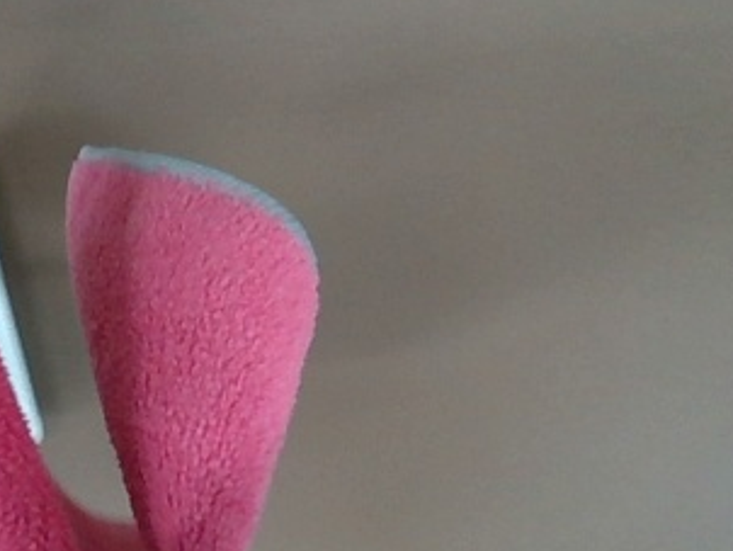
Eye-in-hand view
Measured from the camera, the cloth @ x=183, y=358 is 17.3 cm away.
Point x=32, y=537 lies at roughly 16.0 cm from the camera.
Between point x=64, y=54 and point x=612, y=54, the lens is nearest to point x=64, y=54.
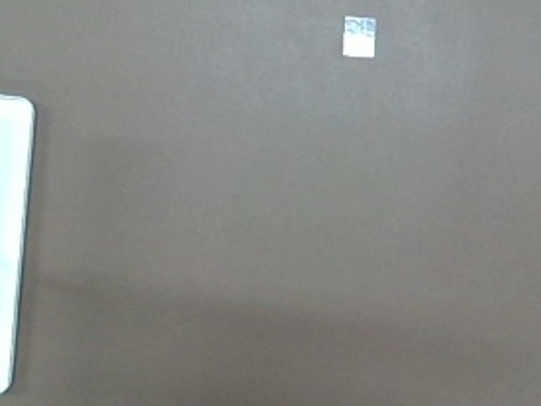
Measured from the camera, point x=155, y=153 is 61.2 cm away.
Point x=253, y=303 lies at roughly 61.6 cm from the camera.
